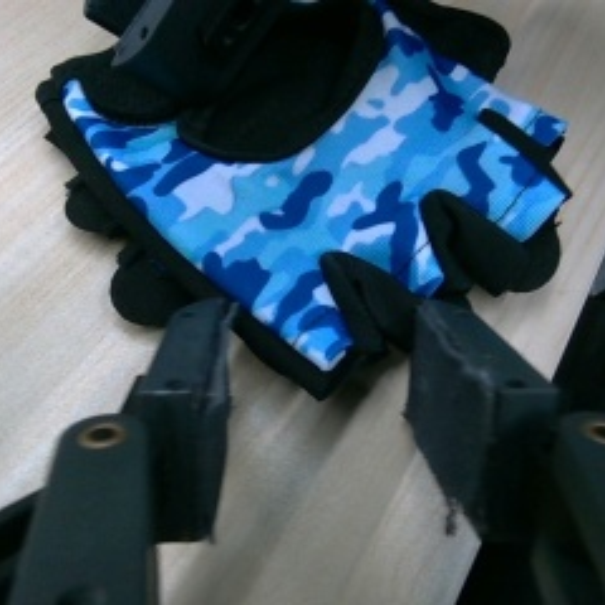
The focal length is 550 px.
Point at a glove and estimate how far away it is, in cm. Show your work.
Location: (346, 192)
Edges: (136, 243), (560, 139)
Size in the image = sqrt((560 - 136)^2 + (243 - 139)^2) = 437 px
Actual size ≈ 10.1 cm
Distance = focal length * actual size / size in the image = 550 * 10.1 / 437 = 12.7 cm
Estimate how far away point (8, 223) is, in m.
0.13
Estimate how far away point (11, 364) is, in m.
0.11
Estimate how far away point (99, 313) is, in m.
0.12
